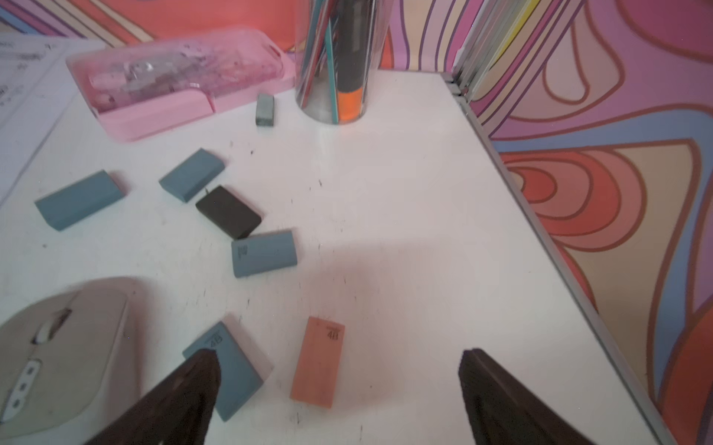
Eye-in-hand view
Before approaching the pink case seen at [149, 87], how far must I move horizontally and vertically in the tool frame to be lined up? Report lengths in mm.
left by 193; up by 89

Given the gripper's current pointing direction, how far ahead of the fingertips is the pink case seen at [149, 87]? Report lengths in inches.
8.2

